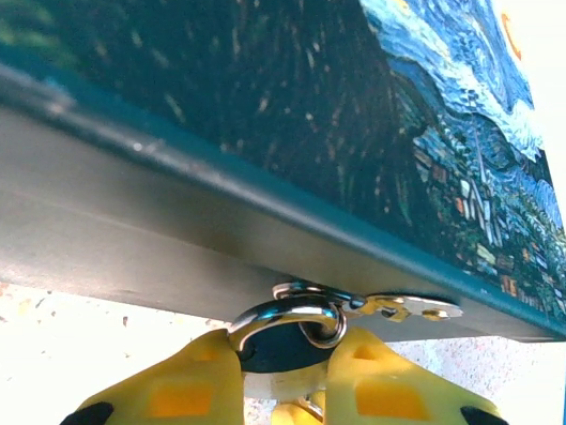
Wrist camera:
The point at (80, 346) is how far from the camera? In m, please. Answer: 0.129 metres
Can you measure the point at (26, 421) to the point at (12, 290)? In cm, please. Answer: 3.9 centimetres
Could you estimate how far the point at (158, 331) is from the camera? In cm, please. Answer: 14.7 centimetres
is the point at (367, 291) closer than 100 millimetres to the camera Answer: Yes
